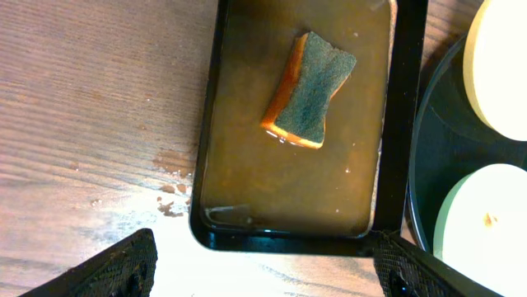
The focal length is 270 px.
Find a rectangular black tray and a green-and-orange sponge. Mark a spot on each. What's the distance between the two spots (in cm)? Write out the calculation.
Rectangular black tray: pixel (210, 140), depth: about 23.8 cm
Green-and-orange sponge: pixel (309, 88), depth: about 22.8 cm
Difference across the image: about 9.7 cm
Depth difference = 23.8 - 22.8 = 1.0 cm
Total distance = sqrt(difference across the image^2 + depth difference^2) = sqrt(9.7^2 + 1.0^2) = 9.8 cm
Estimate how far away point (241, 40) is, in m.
0.243
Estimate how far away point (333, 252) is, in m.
0.245
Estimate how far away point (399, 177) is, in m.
0.249
